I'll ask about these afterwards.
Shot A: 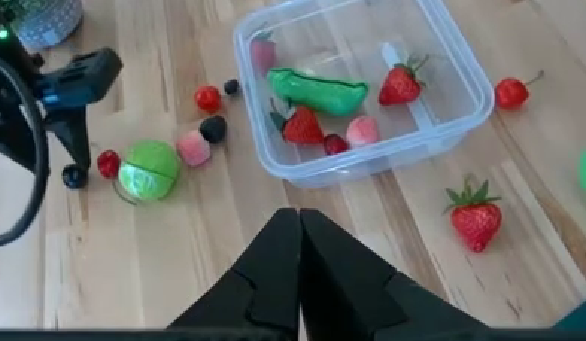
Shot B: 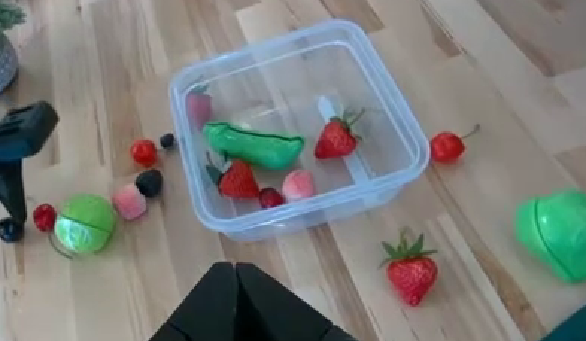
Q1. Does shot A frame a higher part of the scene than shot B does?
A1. No.

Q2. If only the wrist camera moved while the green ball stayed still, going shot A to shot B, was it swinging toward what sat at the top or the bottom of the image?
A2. The top.

